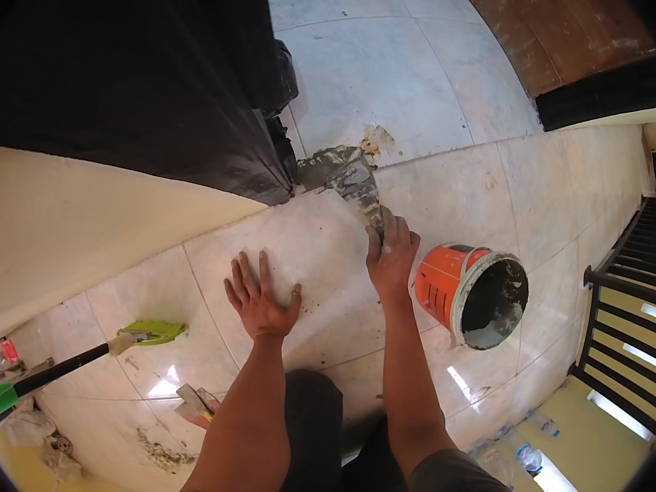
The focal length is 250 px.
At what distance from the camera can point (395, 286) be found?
0.413m

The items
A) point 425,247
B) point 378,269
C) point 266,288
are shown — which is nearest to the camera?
point 378,269

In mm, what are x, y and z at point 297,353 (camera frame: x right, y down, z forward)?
(-68, 244, 535)

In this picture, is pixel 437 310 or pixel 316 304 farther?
pixel 316 304

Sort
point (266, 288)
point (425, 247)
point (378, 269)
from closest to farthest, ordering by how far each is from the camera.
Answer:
1. point (378, 269)
2. point (266, 288)
3. point (425, 247)

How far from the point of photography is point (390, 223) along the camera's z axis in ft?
1.380

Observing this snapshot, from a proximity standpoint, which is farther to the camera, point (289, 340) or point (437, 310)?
point (289, 340)

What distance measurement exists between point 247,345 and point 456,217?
557 millimetres

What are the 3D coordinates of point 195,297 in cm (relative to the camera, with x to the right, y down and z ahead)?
(-28.8, 11.2, 49.2)

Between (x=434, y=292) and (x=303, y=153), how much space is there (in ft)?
1.204

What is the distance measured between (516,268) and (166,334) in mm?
707

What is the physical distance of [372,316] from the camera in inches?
21.35

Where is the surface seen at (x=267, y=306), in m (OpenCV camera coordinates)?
(-0.118, 0.119, 0.477)

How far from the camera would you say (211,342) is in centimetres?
50.8

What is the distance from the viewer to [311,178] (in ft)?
1.575

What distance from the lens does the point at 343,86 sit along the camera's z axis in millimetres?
452

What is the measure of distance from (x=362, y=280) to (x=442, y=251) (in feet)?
0.593

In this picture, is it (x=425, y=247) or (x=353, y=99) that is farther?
(x=425, y=247)

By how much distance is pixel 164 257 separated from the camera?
0.471m

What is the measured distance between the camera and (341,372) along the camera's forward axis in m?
0.556

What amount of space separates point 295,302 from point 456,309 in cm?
30.0

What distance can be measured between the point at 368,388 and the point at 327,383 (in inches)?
6.47

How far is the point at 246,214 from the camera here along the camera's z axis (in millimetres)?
484
